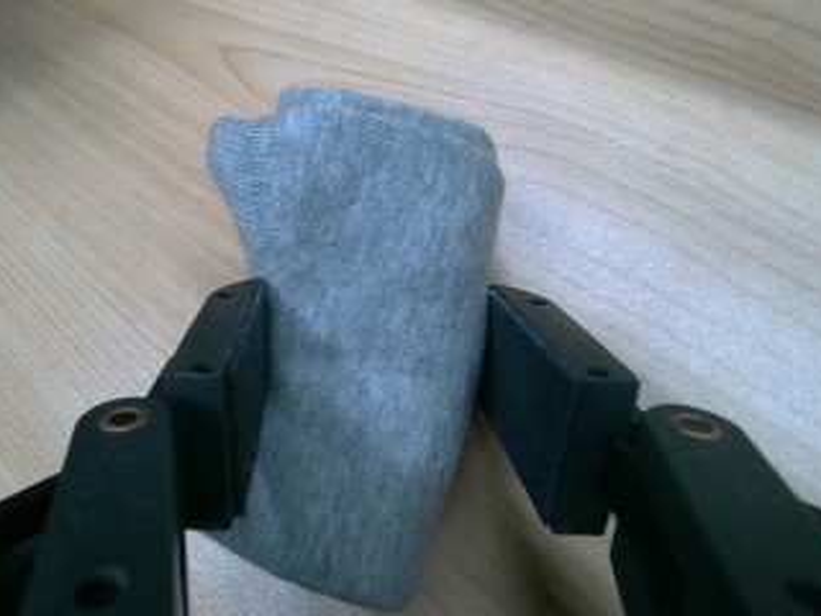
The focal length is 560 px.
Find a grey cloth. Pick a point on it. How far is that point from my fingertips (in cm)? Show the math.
Where the fingertips would meet: at (373, 350), depth ~ 11.2 cm
Grey cloth: at (360, 178), depth ~ 8.7 cm
Forward = object depth - fingertip depth = 8.7 - 11.2 = -2.5 cm
Right of the fingertips ~ -0.4 cm
Down from the fingertips ~ -2.9 cm
Straight-line distance = sqrt(forward**2 + right**2 + down**2) = sqrt((-2.5)**2 + (-0.4)**2 + (-2.9)**2) = 3.8 cm
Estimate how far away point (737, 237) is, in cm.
10.8
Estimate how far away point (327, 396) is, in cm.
8.8
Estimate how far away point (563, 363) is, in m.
0.07
